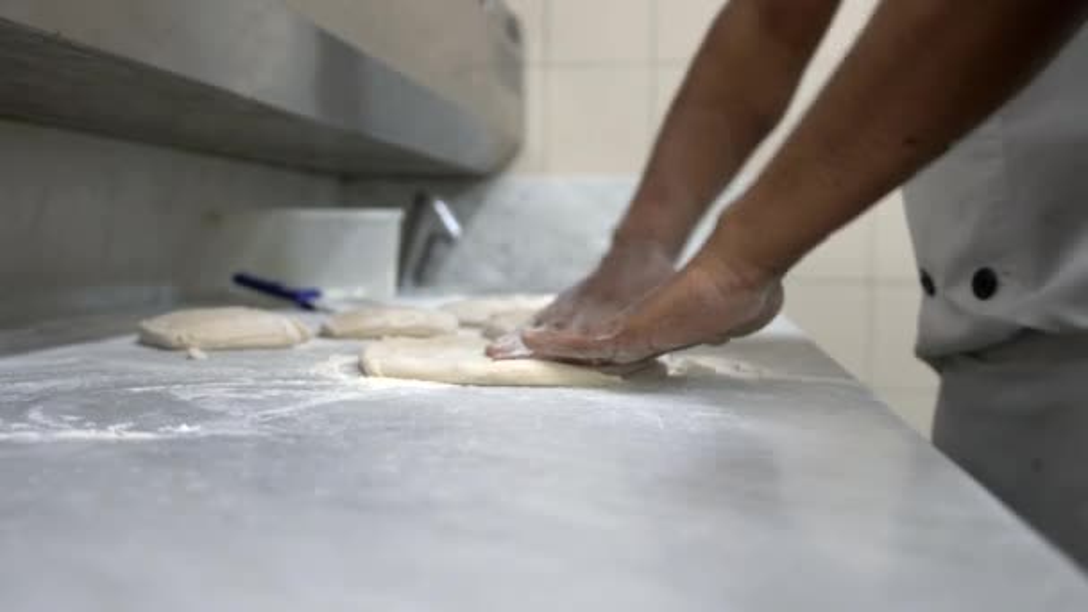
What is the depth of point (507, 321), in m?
1.100
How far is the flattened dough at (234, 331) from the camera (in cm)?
97.1
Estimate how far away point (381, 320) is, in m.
1.099
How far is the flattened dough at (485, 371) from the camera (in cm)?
76.9
